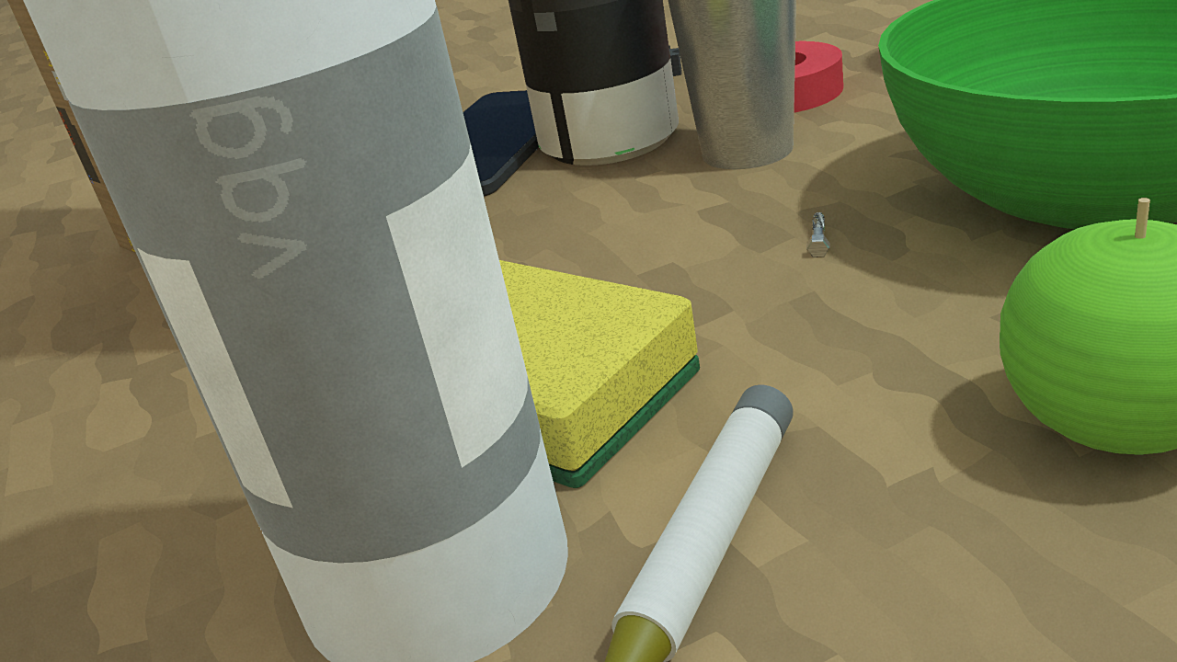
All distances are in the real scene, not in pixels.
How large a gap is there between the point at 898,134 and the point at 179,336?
1.249 feet

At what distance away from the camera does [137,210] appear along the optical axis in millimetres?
195

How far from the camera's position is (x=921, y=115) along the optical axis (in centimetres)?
36.6

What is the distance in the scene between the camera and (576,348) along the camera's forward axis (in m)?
0.318

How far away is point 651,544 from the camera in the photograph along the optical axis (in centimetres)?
27.8

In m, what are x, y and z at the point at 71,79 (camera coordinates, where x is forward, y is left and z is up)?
(0.184, 0.095, 0.046)

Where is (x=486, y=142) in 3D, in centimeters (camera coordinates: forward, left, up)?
(56.5, 5.7, 10.6)

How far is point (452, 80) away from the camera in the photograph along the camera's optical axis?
21.5 centimetres

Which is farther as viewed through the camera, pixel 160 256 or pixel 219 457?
pixel 219 457

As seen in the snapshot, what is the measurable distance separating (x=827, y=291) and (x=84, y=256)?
0.400 metres

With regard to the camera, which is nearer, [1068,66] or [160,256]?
[160,256]

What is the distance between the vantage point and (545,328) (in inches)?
13.07

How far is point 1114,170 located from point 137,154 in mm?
292

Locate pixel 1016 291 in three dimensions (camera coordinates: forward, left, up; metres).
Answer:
(0.273, -0.116, 0.011)

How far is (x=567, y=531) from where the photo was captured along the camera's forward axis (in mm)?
289

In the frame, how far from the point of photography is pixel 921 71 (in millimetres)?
436

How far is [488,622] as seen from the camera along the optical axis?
0.250 m

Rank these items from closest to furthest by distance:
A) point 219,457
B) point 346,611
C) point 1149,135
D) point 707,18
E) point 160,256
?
point 160,256, point 346,611, point 1149,135, point 219,457, point 707,18

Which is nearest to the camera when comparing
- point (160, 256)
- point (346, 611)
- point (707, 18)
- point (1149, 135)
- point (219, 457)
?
point (160, 256)

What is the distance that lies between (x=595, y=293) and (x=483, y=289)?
0.125m

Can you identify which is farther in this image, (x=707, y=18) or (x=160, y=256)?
(x=707, y=18)

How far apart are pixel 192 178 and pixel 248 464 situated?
72mm

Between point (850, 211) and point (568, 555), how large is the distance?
22.3 centimetres
